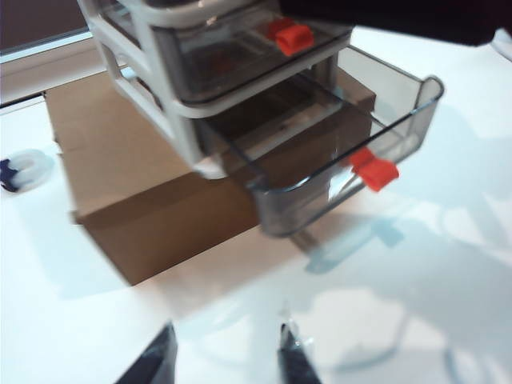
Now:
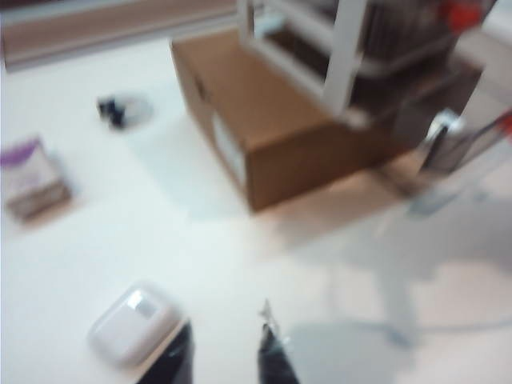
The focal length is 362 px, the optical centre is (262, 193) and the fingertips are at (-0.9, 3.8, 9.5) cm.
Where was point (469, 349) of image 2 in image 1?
out of view
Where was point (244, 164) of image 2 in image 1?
[90, 235]
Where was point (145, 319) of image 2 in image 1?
out of view
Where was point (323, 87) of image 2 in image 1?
[173, 132]
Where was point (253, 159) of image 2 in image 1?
[93, 230]
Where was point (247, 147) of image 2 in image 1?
[80, 218]
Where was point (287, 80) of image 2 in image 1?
[152, 124]
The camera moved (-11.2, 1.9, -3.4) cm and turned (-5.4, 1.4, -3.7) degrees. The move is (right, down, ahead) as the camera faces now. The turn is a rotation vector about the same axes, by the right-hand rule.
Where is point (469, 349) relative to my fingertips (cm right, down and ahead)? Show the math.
Match in image 1: out of view, so can't triangulate
Depth by eye ≈ 26.1 cm
Right of the camera = (x - centre x) · depth / focal length = (469 - 262) · 26.1 / 362 = 14.9 cm
Down from the camera = (y - centre y) · depth / focal length = (349 - 193) · 26.1 / 362 = 11.2 cm
From the fingertips = (right, down, depth) - fingertips = (14.9, 11.2, 26.1) - (-0.9, 3.8, 9.5) = (15.8, 7.4, 16.6) cm
If I closed now, would that point be between the fingertips? no
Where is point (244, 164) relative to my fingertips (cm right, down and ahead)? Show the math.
Match in image 1: (90, 235)
Lens distortion: small
Corrected for the turn = (90, 235) rotated by (5.4, -1.4, 3.7) degrees = (79, 189)
Parallax in x = 79 - 244 = -165 px
Pixels from centre = 79 - 262 = -183 px
Depth = (focal length · move right - pixels from centre · move ahead) / parallax = (362 · (-11.2) - (-183) · (-3.4)) / (-165) = (-4054.4 - 622.2) / (-165) = -4676.6 / (-165) = 28.3 cm
Right of the camera = (x - centre x) · depth / focal length = (244 - 262) · 28.3 / 362 = -1.4 cm
Down from the camera = (y - centre y) · depth / focal length = (164 - 193) · 28.3 / 362 = -2.3 cm
From the fingertips = (right, down, depth) - fingertips = (-1.4, -2.3, 28.3) - (-0.9, 3.8, 9.5) = (-0.5, -6.1, 18.8) cm
If I closed now, would that point be between the fingertips? no
